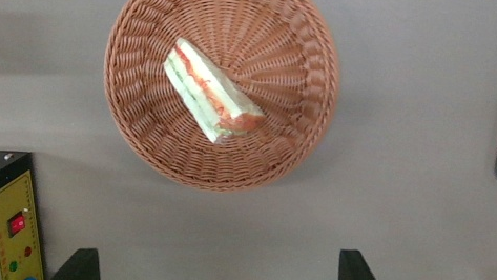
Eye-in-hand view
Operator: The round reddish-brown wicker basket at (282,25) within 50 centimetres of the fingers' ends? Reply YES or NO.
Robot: YES.
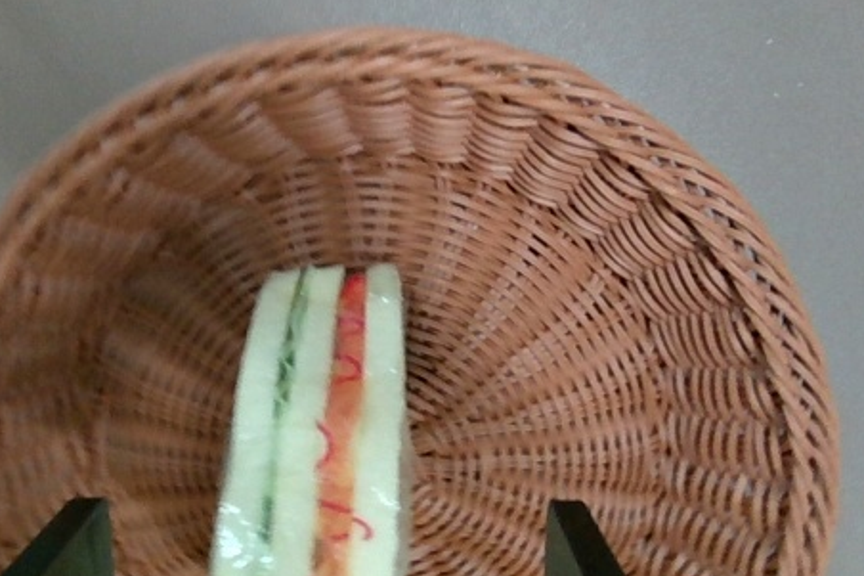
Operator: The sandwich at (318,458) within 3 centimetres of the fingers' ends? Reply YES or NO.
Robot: NO.
